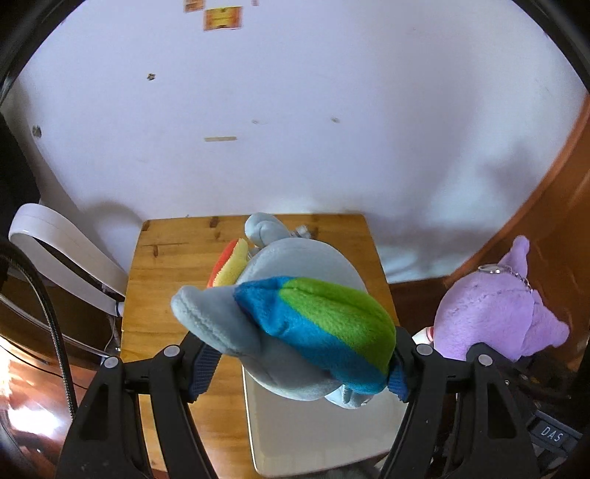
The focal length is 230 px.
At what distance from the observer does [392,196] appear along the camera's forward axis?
0.601m

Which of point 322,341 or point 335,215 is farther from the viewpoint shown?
point 335,215

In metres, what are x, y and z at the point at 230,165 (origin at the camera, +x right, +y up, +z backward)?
(-0.139, 0.181, -0.462)

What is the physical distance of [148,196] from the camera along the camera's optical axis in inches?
19.06

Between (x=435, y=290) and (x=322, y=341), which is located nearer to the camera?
(x=322, y=341)

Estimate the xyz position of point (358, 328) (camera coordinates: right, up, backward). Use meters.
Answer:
(0.021, -0.026, -0.069)

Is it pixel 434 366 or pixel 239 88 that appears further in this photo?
pixel 239 88

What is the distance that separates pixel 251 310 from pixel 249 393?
1.214 ft

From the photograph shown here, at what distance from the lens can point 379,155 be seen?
0.475 metres

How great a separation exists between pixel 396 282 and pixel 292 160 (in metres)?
1.054

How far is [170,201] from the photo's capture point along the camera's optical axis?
20.38 inches

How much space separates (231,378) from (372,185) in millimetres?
561

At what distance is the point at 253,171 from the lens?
1.593ft

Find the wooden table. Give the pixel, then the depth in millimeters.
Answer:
(166, 280), 463 millimeters

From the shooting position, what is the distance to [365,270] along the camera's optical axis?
1.797 ft

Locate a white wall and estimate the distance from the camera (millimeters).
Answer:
(295, 129), 408 millimeters

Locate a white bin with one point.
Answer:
[317, 439]

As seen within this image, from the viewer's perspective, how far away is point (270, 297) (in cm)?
7.4

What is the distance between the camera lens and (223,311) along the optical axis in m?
0.072

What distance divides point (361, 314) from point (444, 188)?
71.8 cm
